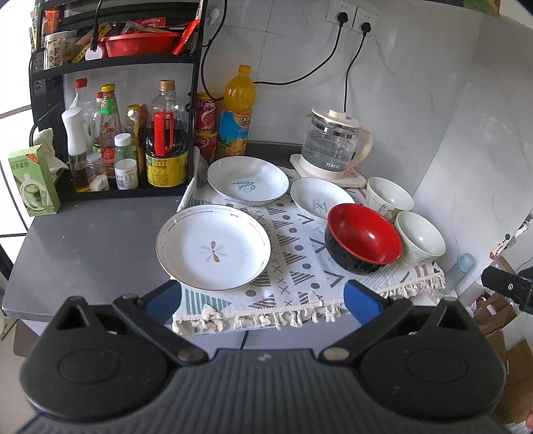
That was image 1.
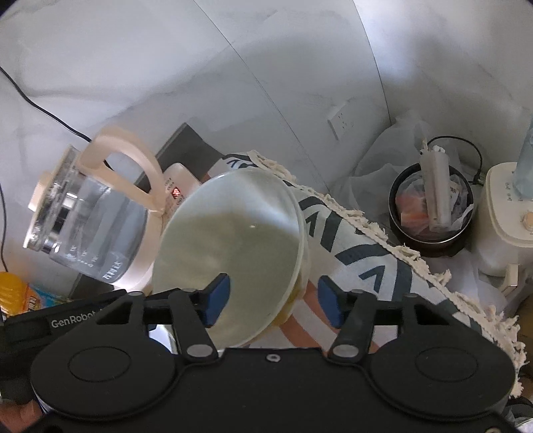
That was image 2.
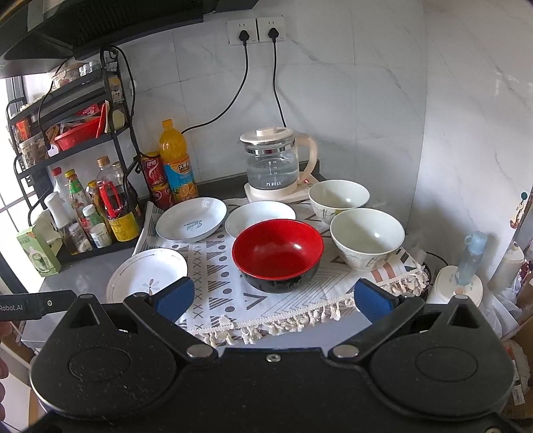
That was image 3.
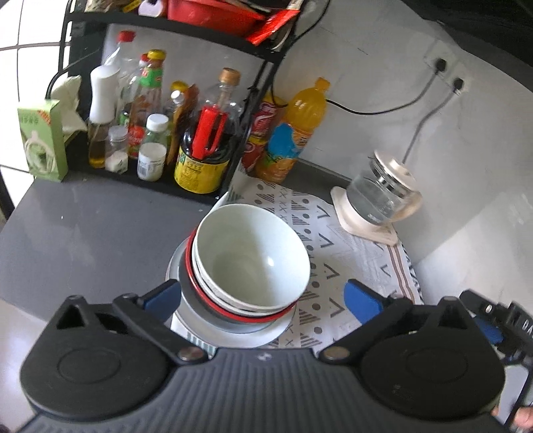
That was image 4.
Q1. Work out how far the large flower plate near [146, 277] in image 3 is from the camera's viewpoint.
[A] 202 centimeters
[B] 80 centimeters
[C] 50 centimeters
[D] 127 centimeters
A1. C

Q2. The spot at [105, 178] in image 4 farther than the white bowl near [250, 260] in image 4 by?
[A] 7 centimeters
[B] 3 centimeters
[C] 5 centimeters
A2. A

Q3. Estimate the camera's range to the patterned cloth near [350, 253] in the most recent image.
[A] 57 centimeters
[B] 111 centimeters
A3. A

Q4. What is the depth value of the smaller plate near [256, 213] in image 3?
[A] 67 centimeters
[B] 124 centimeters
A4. A

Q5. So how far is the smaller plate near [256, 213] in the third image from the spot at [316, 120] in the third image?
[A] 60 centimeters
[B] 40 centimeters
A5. B

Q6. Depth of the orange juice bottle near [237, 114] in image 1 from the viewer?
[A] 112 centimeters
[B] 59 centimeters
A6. B

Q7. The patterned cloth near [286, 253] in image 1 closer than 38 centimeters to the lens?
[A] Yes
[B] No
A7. B

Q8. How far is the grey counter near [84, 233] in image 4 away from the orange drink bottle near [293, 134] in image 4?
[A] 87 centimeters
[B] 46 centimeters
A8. B

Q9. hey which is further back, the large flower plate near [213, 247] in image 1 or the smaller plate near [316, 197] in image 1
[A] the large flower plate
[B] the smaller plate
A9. B

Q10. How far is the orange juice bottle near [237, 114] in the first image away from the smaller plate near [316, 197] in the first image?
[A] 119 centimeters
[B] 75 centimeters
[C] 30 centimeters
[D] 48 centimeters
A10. C

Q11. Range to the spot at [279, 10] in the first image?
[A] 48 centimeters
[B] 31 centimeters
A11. A

